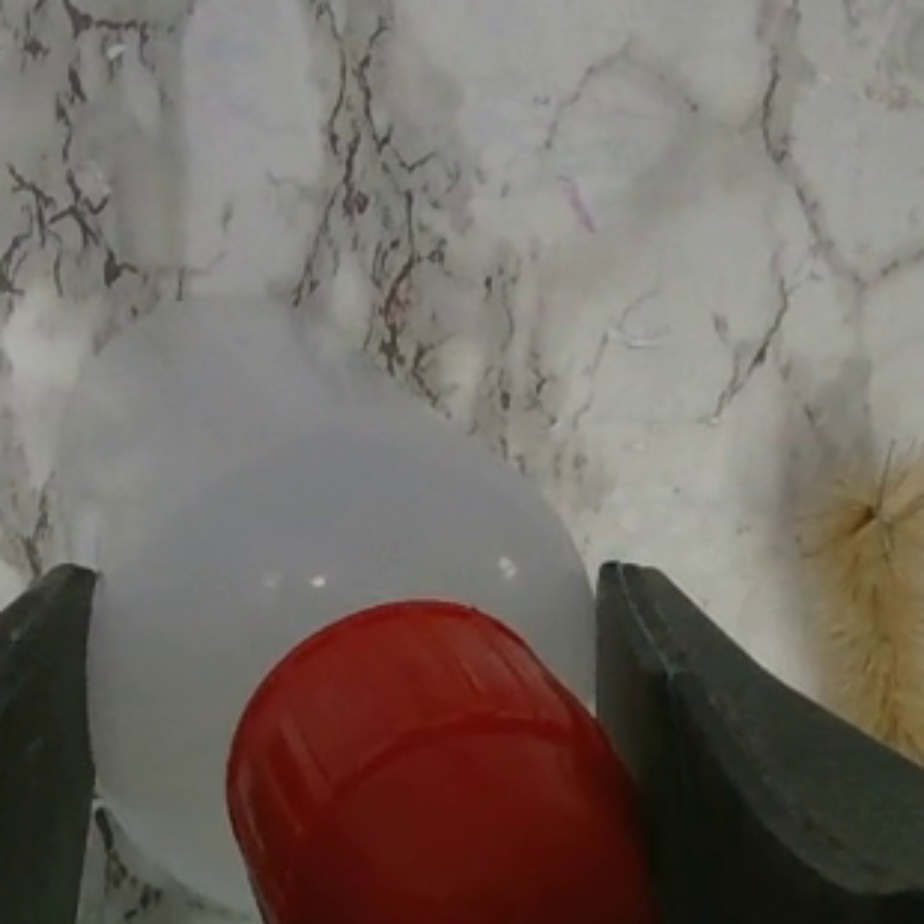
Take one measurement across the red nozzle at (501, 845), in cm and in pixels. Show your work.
Actual size: about 3.2 cm
Opposite edges: (267, 917), (632, 806)
Apparent size = sqrt((632 - 267)^2 + (917 - 806)^2) = 382 px
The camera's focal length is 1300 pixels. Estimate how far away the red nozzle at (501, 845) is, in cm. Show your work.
Depth = focal length * actual size / apparent size = 1300 * 3.2 / 382 = 10.9 cm
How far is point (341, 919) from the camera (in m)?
0.102
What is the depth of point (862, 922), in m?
0.061
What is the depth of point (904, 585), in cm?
25.9
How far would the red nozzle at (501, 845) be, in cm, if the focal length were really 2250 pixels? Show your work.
Depth = focal length * actual size / apparent size = 2250 * 3.2 / 382 = 18.8 cm
